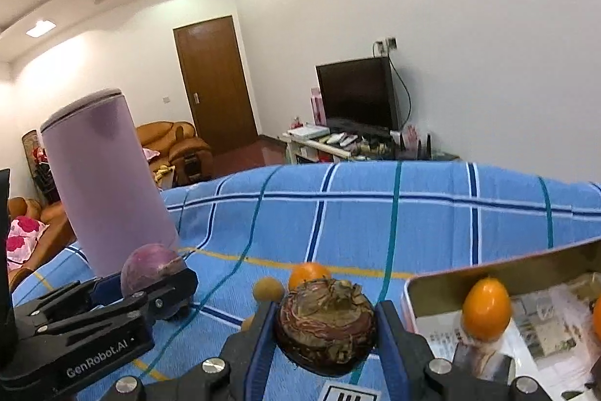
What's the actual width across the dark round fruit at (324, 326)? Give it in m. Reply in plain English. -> Measured across, the dark round fruit at (324, 326) comes to 0.037 m.
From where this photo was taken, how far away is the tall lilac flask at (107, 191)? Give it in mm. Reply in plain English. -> The range from the camera to the tall lilac flask at (107, 191) is 270 mm.
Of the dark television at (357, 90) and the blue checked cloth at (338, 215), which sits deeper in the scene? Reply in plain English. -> Comparing the dark television at (357, 90) with the blue checked cloth at (338, 215), the object at greater depth is the dark television.
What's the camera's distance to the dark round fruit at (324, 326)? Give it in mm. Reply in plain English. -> The camera is separated from the dark round fruit at (324, 326) by 101 mm.
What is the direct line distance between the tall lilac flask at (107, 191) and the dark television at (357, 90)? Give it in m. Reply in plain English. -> The distance from the tall lilac flask at (107, 191) to the dark television at (357, 90) is 1.765 m.
